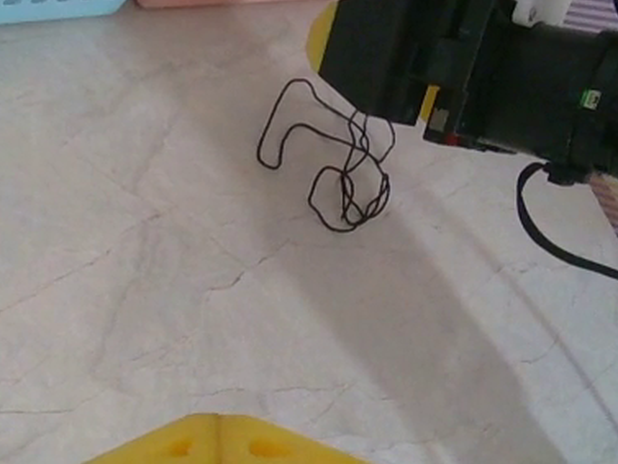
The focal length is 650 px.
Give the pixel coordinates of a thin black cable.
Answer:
(331,172)

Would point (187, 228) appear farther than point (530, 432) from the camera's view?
No

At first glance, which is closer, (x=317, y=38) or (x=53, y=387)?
(x=53, y=387)

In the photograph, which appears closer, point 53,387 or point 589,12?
point 53,387

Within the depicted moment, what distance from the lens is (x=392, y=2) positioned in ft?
0.922

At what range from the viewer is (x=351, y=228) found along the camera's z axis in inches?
16.06

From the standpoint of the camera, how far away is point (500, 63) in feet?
0.926

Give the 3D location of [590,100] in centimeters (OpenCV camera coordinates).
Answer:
(10.9, -5.2, 26.6)

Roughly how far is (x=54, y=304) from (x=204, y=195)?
0.106 metres

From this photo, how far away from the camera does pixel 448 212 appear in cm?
48.6

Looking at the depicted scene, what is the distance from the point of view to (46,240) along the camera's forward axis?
0.275 m

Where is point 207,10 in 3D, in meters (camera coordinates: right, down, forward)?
(-0.064, -0.141, 0.400)

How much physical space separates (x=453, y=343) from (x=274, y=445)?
1.195ft

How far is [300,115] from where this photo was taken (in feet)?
1.380

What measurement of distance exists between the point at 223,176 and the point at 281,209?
0.041 meters

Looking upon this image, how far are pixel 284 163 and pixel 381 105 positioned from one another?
11.2cm

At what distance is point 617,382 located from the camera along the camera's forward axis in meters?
0.542

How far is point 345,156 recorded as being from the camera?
1.424 feet
